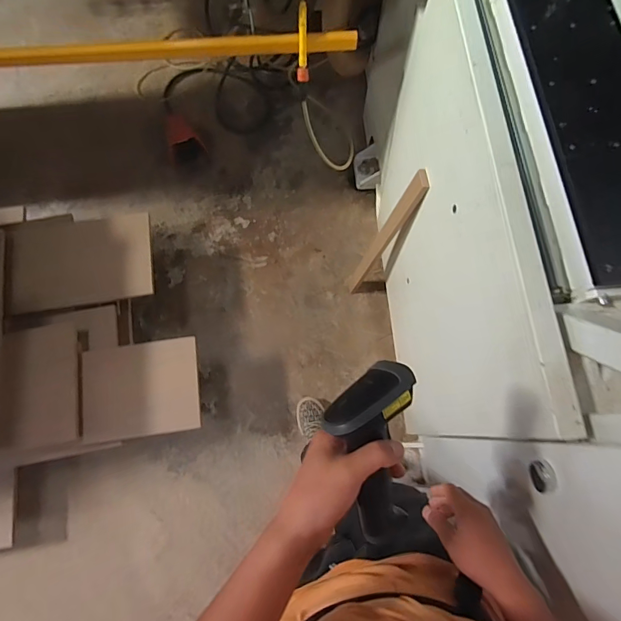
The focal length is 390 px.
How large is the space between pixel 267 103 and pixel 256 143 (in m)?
0.189

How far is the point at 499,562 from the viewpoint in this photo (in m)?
0.483

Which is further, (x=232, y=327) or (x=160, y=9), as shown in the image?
(x=160, y=9)

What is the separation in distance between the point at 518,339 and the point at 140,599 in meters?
1.507

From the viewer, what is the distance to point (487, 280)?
2.243 ft

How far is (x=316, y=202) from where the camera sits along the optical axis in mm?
1685

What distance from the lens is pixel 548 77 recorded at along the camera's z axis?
2.228 ft

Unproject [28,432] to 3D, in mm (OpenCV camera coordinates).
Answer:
(-805, 349, 1118)

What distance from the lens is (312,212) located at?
1674mm

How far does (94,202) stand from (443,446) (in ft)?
5.518

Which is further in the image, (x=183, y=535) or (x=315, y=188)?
(x=315, y=188)

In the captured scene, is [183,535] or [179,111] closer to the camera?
[183,535]

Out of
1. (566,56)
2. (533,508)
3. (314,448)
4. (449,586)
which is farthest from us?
(566,56)

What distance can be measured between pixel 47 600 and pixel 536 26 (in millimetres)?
2133

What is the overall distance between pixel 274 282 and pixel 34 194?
44.48 inches

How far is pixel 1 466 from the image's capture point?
1198mm

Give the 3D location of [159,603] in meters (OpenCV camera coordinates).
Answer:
(-0.514, 0.998, 1.332)

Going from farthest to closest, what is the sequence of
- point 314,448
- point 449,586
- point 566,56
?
point 566,56 > point 449,586 > point 314,448

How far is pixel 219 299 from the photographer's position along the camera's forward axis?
5.180 ft

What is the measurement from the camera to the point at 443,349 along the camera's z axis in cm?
92.1

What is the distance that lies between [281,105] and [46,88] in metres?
1.111

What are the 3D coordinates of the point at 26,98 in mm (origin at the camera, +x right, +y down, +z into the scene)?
(-1321, -987, 1819)

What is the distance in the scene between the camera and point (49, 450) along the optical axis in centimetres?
111.7
